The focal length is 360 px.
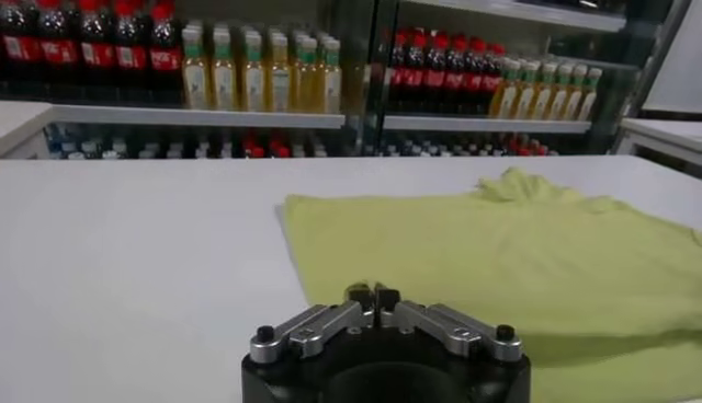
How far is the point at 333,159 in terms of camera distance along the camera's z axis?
0.56 meters

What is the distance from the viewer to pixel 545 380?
258mm

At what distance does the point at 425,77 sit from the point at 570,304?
0.93 m

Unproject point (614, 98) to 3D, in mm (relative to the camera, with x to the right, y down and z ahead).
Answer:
(948, -393, 1289)

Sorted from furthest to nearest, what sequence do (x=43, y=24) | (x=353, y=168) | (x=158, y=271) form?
(x=43, y=24) → (x=353, y=168) → (x=158, y=271)

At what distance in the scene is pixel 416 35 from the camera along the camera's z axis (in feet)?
3.51

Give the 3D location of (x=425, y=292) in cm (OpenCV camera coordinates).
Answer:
(6.6, 7.6, 32.3)

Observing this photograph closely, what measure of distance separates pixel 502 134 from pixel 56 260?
1536mm

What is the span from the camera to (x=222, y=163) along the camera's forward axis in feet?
1.65

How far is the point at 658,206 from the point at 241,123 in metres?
0.92

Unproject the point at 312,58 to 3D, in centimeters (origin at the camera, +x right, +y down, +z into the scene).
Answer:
(-10.8, -40.9, 99.3)

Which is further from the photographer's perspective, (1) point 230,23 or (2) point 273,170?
(1) point 230,23

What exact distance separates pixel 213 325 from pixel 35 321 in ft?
0.39

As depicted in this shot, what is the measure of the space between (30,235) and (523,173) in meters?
0.63

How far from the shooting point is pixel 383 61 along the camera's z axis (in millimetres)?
930

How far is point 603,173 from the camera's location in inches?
26.44

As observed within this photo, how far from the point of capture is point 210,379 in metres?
0.23

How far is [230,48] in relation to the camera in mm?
958

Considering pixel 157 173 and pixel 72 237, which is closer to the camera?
pixel 72 237

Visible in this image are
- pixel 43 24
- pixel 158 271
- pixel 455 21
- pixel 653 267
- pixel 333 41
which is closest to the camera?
pixel 158 271

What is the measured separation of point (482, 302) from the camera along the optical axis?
0.32m

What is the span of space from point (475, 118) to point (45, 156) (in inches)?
45.34

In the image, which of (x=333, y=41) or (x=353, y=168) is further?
(x=333, y=41)
